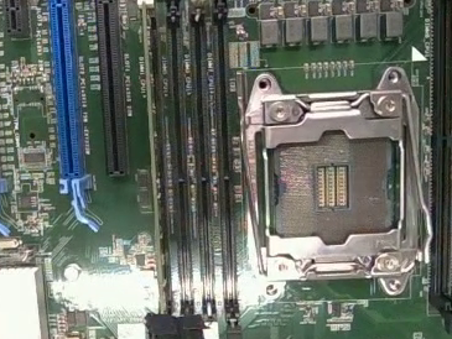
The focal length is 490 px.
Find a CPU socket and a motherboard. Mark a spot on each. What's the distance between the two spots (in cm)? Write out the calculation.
CPU socket: pixel (337, 207), depth ≈ 22.0 cm
Motherboard: pixel (235, 104), depth ≈ 21.9 cm
Gap across the image ≈ 6.5 cm
Depth gap = 22.0 − 21.9 = 0.1 cm
Straight-line distance = √(gap across the image² + depth gap²) = √(6.5² + 0.1²) = 6.5 cm
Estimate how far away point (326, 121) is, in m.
0.210
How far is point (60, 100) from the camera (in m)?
0.217
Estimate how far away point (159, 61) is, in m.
0.219
